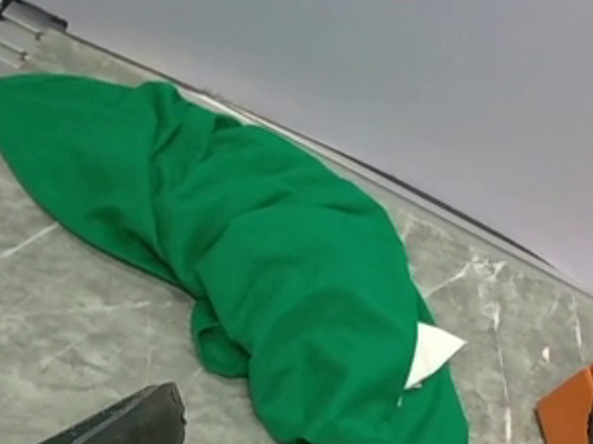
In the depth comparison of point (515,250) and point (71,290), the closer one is point (71,290).
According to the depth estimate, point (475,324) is 0.685 metres from the camera.
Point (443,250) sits 0.726 metres from the camera.
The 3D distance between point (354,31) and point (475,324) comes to 0.269 metres.
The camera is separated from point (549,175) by 0.709 metres.
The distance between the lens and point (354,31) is 0.658 metres.
